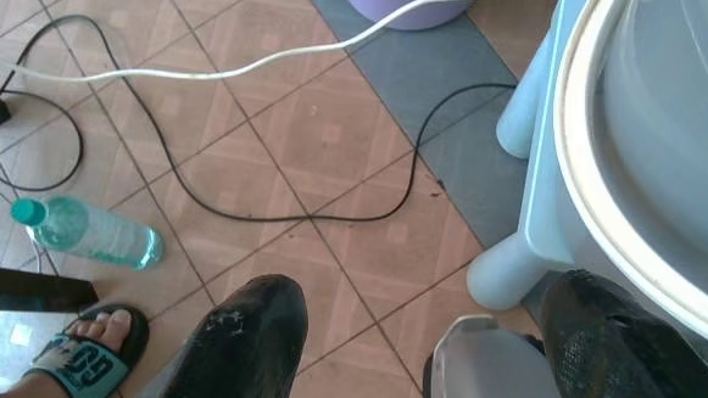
Question: If the camera had to dodge the sandal, which way should it dodge, left or right?
Answer: right

Question: Taking max over x of the image's centre point and the sandal, which would be picked, the centre or the object?
Answer: the centre

Question: Would the plastic bottle located at (x=68, y=225) have to move rightward in the picture to reach its centre?
Answer: yes

